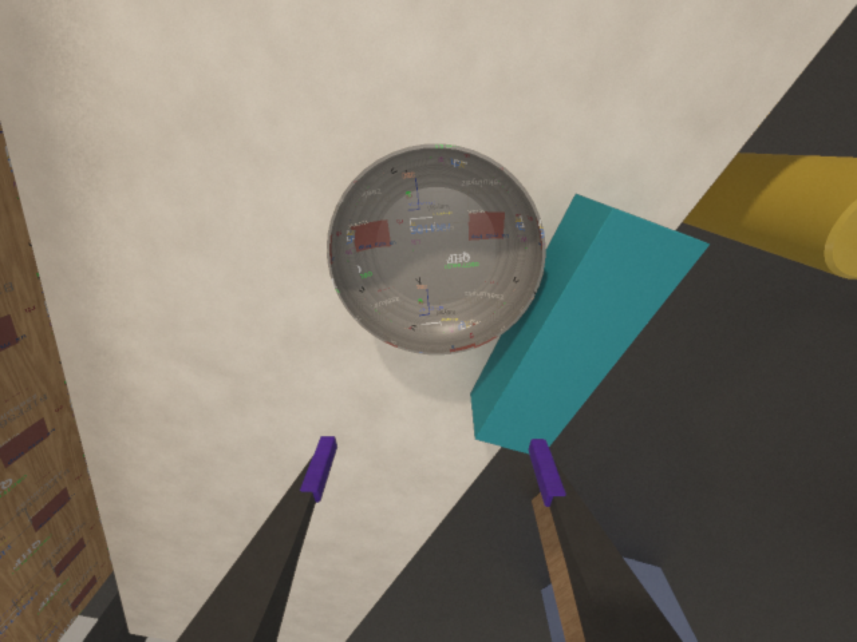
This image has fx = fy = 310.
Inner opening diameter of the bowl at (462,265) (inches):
6.6 in
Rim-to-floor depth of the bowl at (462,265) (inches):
1.6 in
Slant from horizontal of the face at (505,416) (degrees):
0 degrees
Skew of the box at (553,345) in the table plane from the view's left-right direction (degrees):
72 degrees
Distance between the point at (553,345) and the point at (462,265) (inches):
4.2 in
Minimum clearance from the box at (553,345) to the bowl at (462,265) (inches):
0.3 in
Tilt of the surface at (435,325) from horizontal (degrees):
44 degrees
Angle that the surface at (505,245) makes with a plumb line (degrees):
57 degrees
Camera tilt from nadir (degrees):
30 degrees
